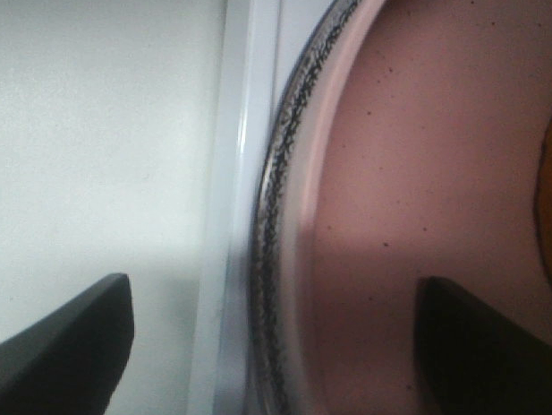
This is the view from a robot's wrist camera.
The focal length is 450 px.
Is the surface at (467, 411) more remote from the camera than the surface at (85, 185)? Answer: no
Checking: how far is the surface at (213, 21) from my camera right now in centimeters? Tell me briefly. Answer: Looks like 16.6 centimeters.
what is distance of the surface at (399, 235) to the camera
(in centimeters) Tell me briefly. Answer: I'd estimate 12.1 centimeters.
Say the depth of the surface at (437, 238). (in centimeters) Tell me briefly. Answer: About 12.5 centimeters.
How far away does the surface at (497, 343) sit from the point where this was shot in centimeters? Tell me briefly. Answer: It's 8.5 centimeters away.
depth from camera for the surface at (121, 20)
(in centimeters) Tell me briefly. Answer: 15.5 centimeters, roughly.
